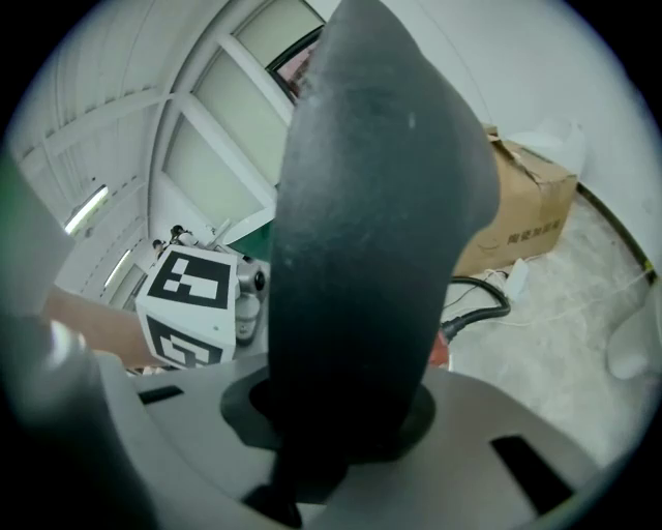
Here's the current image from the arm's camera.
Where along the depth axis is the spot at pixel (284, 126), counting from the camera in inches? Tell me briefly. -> Along the camera's viewing axis, the spot at pixel (284, 126) is 50.7 in out.
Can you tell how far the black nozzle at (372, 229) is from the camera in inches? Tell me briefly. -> The black nozzle at (372, 229) has a depth from the camera of 1.9 in.
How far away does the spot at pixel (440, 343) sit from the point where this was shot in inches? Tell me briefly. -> The spot at pixel (440, 343) appears at a camera distance of 12.5 in.
